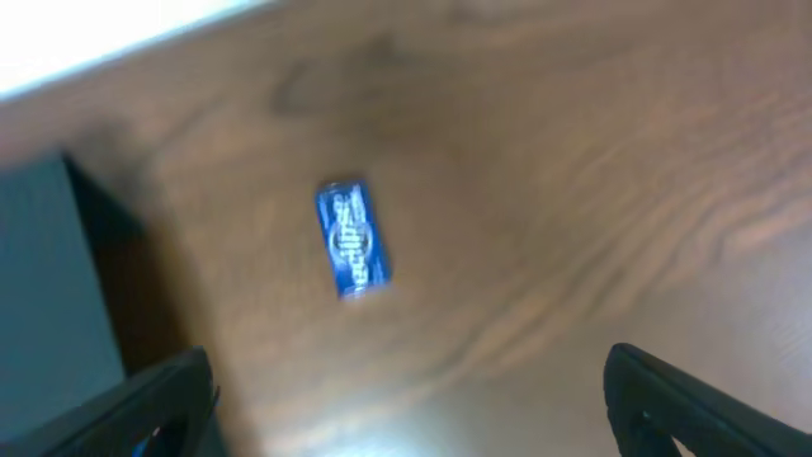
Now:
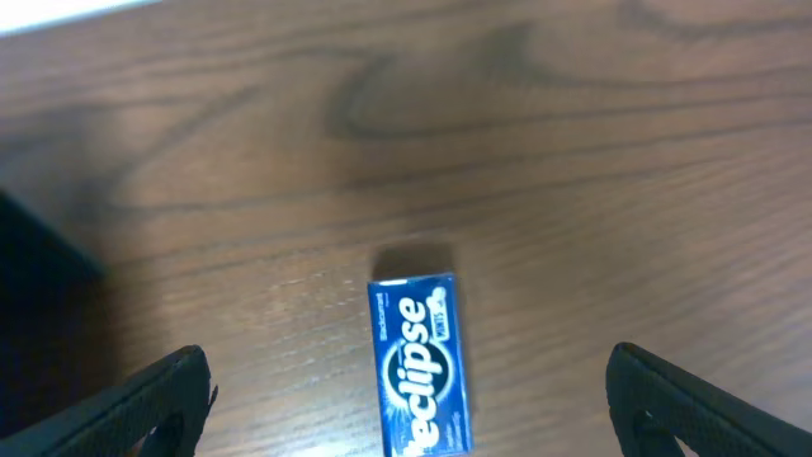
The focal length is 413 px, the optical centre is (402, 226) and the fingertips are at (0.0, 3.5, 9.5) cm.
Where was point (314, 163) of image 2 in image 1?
[269, 134]
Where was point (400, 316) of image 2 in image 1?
[335, 212]
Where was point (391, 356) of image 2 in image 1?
[333, 235]
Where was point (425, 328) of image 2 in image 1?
[351, 216]
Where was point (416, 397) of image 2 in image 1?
[352, 257]
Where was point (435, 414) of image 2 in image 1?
[364, 265]
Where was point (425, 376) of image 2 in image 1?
[355, 244]
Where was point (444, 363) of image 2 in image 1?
[365, 235]
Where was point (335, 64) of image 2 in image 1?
[273, 72]
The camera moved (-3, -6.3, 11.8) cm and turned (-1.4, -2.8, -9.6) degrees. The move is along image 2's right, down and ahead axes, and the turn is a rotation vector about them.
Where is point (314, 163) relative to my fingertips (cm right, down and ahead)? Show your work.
In image 1: (269, 134)
Lens distortion: small
Corrected for the turn = (269, 134) rotated by (1.4, 2.8, 9.6) degrees = (308, 106)
Disparity in y = 106 − 163 = -57 px
Pixels from centre = 106 − 226 = -120 px
Depth = (focal length × move down − pixels from centre × move ahead) / disparity = (413 × (-6.3) − (-120) × 11.8) / (-57) = (-2601.9 − (-1416)) / (-57) = -1185.9 / (-57) = 20.8 cm
Right of the camera = (x − centre x) × depth / focal length = (314 − 402) × 20.8 / 413 = -4.4 cm
Down from the camera = (y − centre y) × depth / focal length = (163 − 226) × 20.8 / 413 = -3.2 cm
From the fingertips = (right, down, depth) − fingertips = (-4.4, -3.2, 20.8) − (0.0, 3.5, 9.5) = (-4.4, -6.7, 11.3) cm
Would the fingertips close on that exact spot? no
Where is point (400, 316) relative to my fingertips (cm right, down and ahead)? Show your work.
In image 1: (335, 212)
Lens distortion: small
Corrected for the turn = (335, 212) rotated by (1.4, 2.8, 9.6) degrees = (359, 193)
Disparity in y = 193 − 316 = -123 px
Pixels from centre = 193 − 226 = -33 px
Depth = (focal length × move down − pixels from centre × move ahead) / disparity = (413 × (-6.3) − (-33) × 11.8) / (-123) = (-2601.9 − (-389.4)) / (-123) = -2212.5 / (-123) = 18.0 cm
Right of the camera = (x − centre x) × depth / focal length = (400 − 402) × 18.0 / 413 = -0.1 cm
Down from the camera = (y − centre y) × depth / focal length = (316 − 226) × 18.0 / 413 = 3.9 cm
From the fingertips = (right, down, depth) − fingertips = (-0.1, 3.9, 18.0) − (0.0, 3.5, 9.5) = (-0.1, 0.4, 8.5) cm
Would the fingertips close on that exact spot? no
